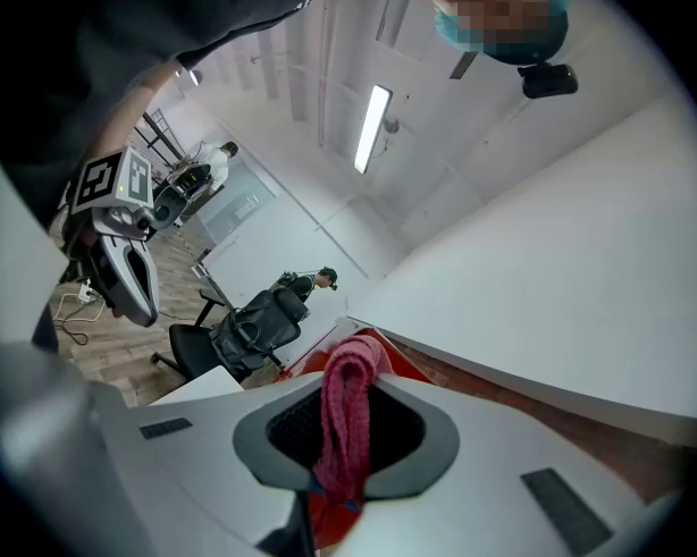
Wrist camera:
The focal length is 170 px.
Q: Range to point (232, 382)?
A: 1.8 ft
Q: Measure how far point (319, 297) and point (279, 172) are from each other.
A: 7.4 ft
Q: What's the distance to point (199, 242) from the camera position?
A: 7.5 ft
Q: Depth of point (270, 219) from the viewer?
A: 8.2 ft
